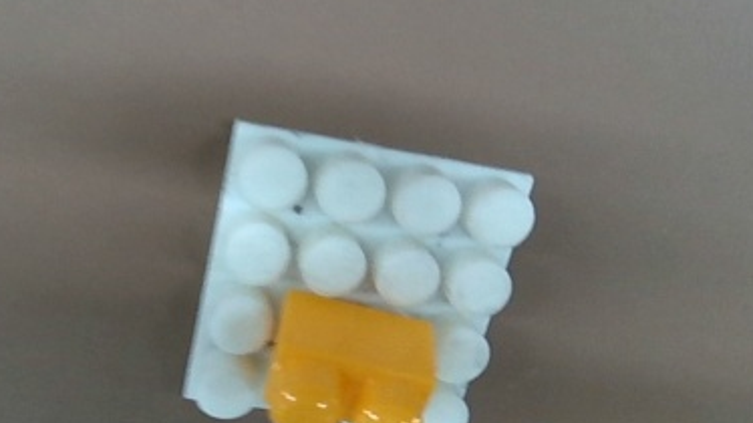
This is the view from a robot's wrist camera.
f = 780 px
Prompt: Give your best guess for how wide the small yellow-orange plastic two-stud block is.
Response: Somewhere near 0.06 metres.

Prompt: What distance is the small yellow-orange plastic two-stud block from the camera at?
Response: The depth is 0.30 metres.

